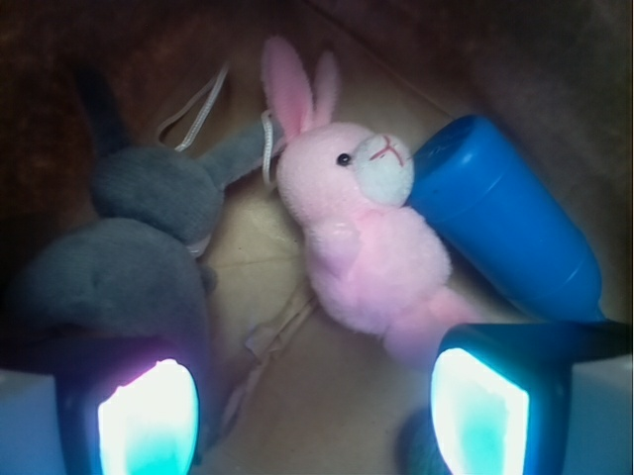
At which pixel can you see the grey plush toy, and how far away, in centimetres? (128, 247), 8.1 centimetres
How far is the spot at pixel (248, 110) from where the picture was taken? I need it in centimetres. About 12.1 centimetres.
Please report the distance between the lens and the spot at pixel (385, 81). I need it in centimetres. About 12.8 centimetres.
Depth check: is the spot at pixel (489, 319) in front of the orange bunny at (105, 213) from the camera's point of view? No orange bunny visible.
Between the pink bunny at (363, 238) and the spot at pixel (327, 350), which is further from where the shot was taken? The spot at pixel (327, 350).
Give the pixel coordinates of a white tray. Not in this picture.
